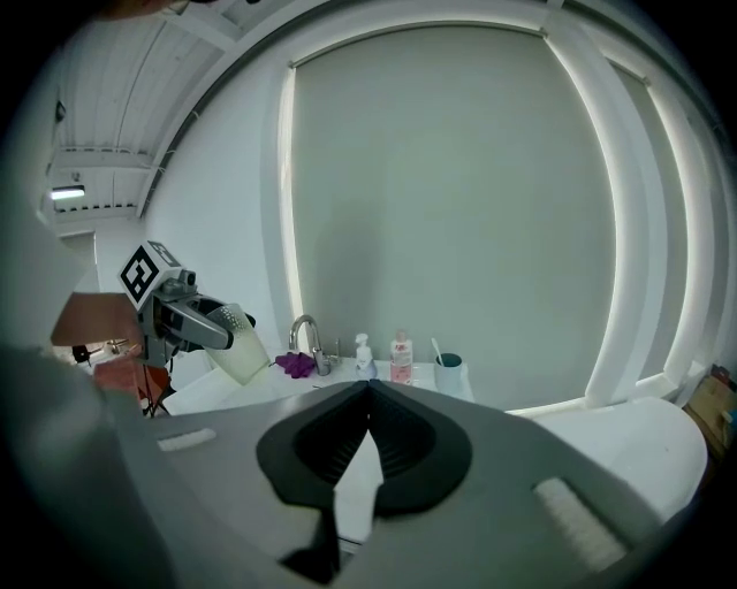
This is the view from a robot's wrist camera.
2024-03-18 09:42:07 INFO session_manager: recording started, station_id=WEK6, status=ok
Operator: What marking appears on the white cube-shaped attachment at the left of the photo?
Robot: The attachment bears a black-and-white square fiducial pattern set in a diamond orientation.
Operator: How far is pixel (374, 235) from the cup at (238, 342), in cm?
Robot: From pixel (374, 235) to the cup at (238, 342) it is 60.9 centimetres.
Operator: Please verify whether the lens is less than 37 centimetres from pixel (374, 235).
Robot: nope
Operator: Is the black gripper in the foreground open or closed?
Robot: Closed, or nearly so, at the tips.
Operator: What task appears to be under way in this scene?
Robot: A second gripper on the left appears to be handling a translucent, pale yellowish-green container beside a washbasin.
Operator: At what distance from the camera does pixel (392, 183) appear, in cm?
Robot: Along the camera's viewing axis, pixel (392, 183) is 61.0 centimetres out.
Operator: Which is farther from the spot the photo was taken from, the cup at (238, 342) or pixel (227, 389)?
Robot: Ranking the cup at (238, 342) and pixel (227, 389) by depth, the farther comes out as pixel (227, 389).
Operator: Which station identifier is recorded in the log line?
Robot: The station identifier recorded in the log line is WEK6.
